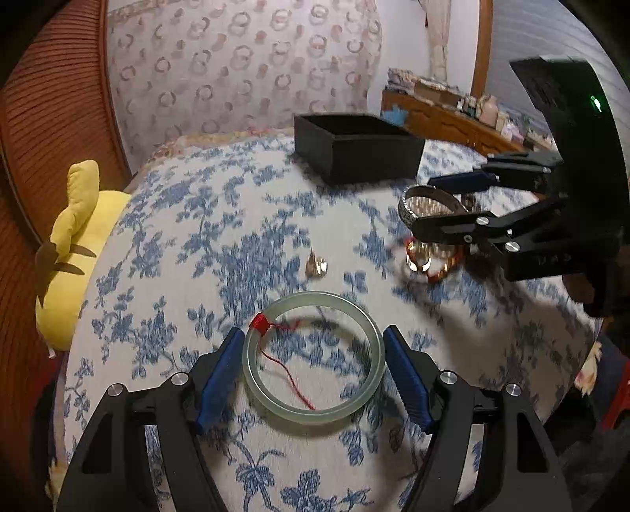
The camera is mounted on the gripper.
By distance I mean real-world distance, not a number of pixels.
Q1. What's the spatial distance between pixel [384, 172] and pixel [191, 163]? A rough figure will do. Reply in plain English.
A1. The estimated distance from pixel [191, 163] to pixel [384, 172] is 0.28 meters.

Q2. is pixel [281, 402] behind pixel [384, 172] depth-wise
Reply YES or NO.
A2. NO

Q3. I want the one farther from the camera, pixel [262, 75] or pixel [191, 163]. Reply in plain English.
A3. When pixel [262, 75] and pixel [191, 163] are compared by camera distance, the farther is pixel [262, 75].

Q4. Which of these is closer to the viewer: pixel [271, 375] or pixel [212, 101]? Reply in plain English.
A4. Out of pixel [271, 375] and pixel [212, 101], closest to the camera is pixel [271, 375].

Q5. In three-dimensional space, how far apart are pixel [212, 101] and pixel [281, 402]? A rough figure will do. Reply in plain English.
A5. Pixel [212, 101] and pixel [281, 402] sit about 2.15 meters from each other.

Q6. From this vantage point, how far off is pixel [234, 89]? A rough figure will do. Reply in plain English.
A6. Along the camera's viewing axis, pixel [234, 89] is 1.49 meters out.

